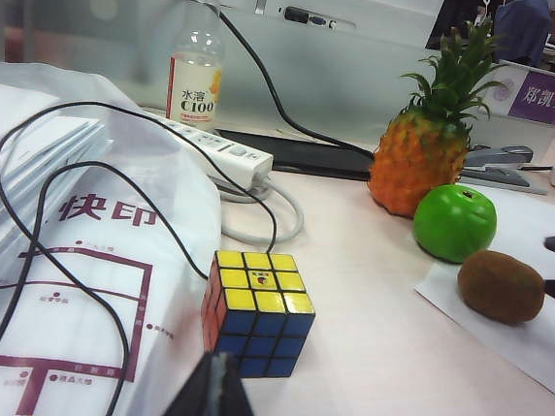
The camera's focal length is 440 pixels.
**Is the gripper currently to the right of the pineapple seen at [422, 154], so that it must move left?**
No.

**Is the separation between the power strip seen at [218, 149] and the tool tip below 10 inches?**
No.

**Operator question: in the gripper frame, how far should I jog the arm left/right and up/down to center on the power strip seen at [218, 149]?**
Left 1.6 inches, down 4.7 inches.

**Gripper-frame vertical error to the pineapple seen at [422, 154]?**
Down 5.0 inches.

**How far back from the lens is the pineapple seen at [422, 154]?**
19.0 inches.

